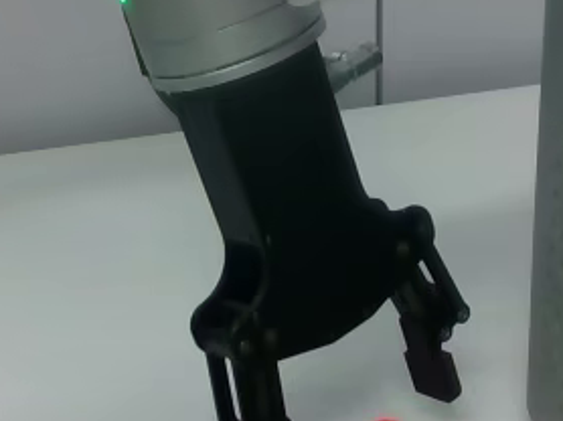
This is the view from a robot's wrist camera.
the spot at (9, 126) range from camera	71 cm.
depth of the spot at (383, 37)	72 cm.
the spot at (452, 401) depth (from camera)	47 cm.
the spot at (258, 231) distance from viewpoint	35 cm.
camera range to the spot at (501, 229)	58 cm.
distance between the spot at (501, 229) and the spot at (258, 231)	25 cm.
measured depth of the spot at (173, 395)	49 cm.
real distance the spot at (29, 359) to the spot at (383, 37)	31 cm.
